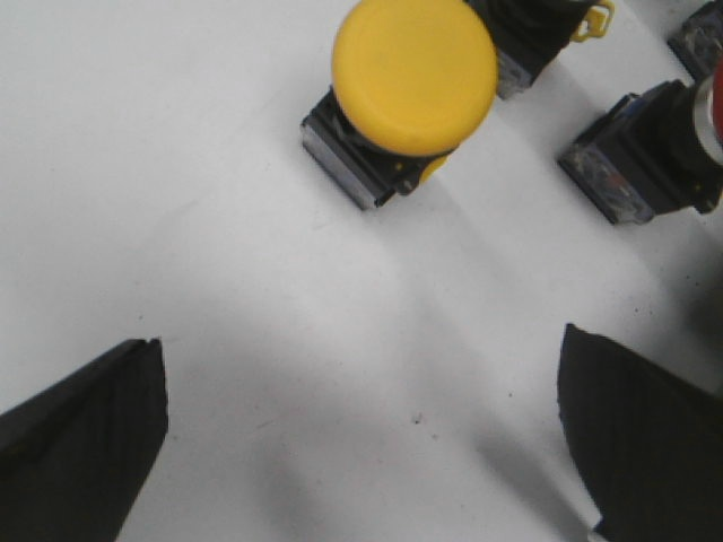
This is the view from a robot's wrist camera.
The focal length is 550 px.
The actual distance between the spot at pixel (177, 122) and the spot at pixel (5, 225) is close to 6.1cm.
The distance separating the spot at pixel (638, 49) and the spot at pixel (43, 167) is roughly 21.9cm.
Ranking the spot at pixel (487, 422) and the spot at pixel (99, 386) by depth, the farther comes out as the spot at pixel (487, 422).
